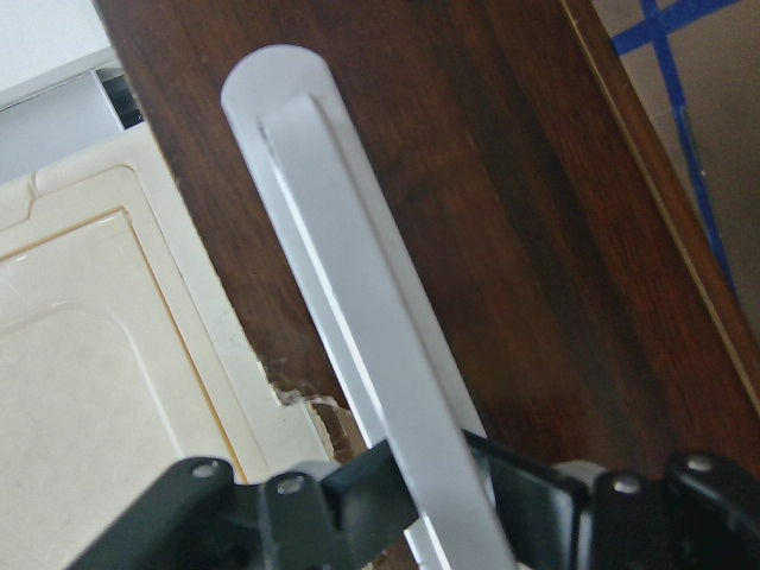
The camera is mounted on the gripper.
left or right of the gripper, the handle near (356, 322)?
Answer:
Left
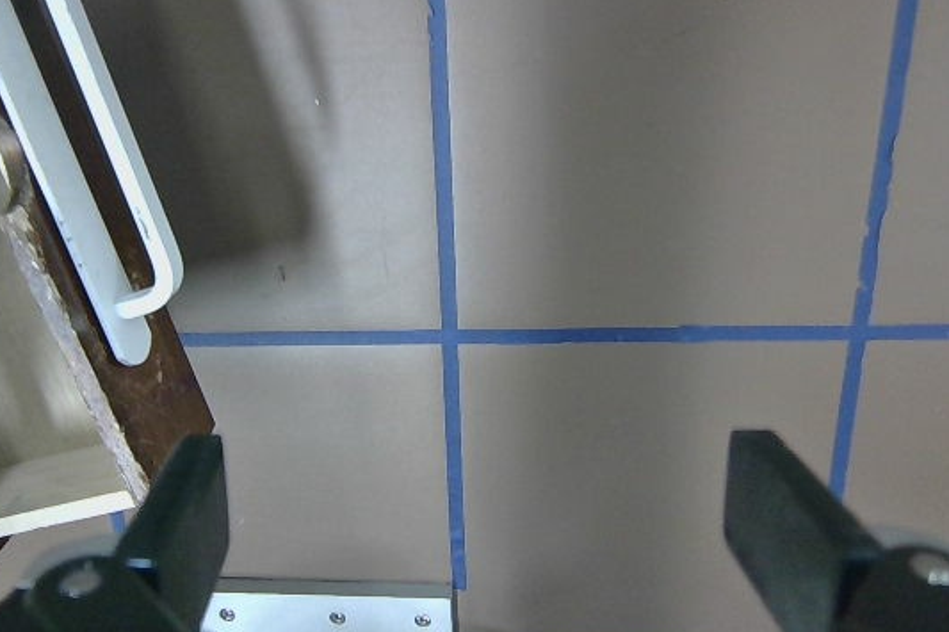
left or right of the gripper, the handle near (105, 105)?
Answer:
Left
